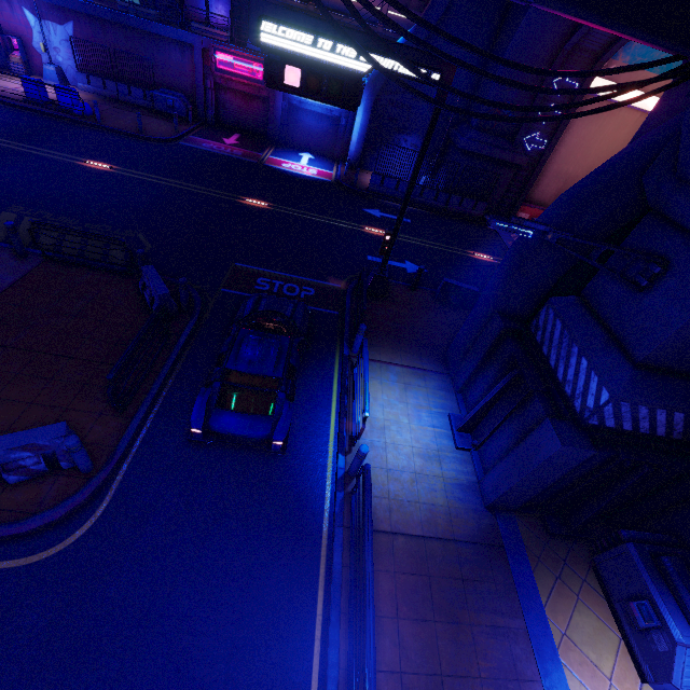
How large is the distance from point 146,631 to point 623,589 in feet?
28.4

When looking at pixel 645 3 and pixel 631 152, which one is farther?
pixel 631 152

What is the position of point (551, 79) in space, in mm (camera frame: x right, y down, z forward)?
(11202, -14419, 18719)

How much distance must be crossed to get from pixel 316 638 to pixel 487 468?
16.9 ft

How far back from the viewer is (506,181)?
2216cm

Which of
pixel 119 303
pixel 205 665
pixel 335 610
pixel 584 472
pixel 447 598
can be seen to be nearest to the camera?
pixel 205 665

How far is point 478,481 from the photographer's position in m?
8.49

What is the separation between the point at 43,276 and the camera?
1015cm

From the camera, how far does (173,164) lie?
18.5 meters

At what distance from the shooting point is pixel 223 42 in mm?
21953

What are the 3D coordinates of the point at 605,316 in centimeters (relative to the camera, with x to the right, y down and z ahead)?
(516, -57, 683)

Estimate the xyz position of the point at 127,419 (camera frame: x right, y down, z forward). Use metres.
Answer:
(-4.79, 1.65, 7.61)

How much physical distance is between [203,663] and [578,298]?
971 cm

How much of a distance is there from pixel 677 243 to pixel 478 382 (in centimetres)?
511

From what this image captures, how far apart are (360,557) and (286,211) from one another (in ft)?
51.4

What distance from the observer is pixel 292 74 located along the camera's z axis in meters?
9.16

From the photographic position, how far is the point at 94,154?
17.2 meters

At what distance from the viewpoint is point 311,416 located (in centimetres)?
898

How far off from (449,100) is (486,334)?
66.3 ft

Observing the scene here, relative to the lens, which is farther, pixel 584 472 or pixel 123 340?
pixel 123 340

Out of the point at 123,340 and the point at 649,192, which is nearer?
the point at 649,192

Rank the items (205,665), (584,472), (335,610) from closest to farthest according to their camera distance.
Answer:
(205,665), (335,610), (584,472)

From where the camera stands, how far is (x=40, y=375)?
7.89m
